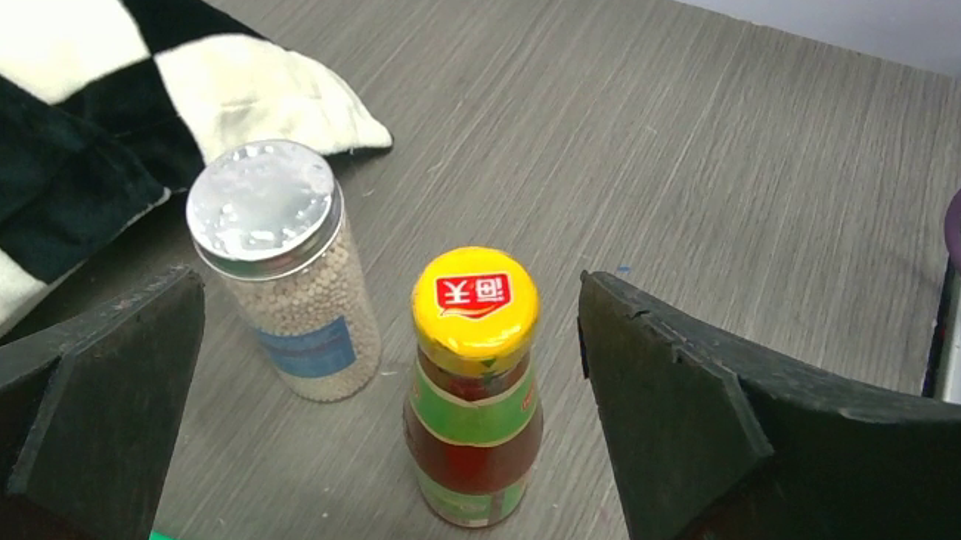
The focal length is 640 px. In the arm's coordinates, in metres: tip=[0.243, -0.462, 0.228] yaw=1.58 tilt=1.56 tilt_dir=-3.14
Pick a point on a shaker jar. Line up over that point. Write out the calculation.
Shaker jar: pixel (264, 211)
Where the gripper would land: (412, 398)
Error right in the image ≈ -0.052 m
Error up in the image ≈ 0.066 m
Image right, in the arm's axes = (cos(yaw), sin(yaw)) = (cos(1.58), sin(1.58)) = (-0.009, 1.000)
Image up, in the arm's axes = (-sin(yaw), cos(yaw)) = (-1.000, -0.009)
Move = error right × image right + error up × image up = -0.052 × (-0.009, 1.000) + 0.066 × (-1.000, -0.009) = (-0.066, -0.053) m
New position = tip + move = (0.243, -0.462) + (-0.066, -0.053) = (0.177, -0.515) m
Length of the move = √((-0.066)² + (-0.053)²) = 0.085 m
Lined up to begin with (within 0.02 m)? 0.085 ≥ 0.02, so no
